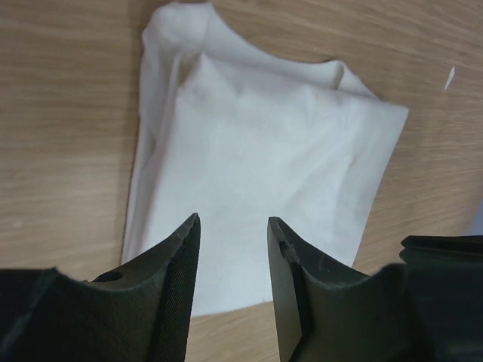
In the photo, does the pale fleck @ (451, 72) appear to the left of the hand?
No.

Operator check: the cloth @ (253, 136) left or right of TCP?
Right!

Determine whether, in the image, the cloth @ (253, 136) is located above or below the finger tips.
The cloth @ (253, 136) appears above the finger tips in the image.

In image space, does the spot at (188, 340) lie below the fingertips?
Yes.

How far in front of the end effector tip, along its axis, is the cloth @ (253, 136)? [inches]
3.3 inches from the fingertips.

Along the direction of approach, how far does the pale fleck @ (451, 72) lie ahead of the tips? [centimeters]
Roughly 26.3 centimeters.

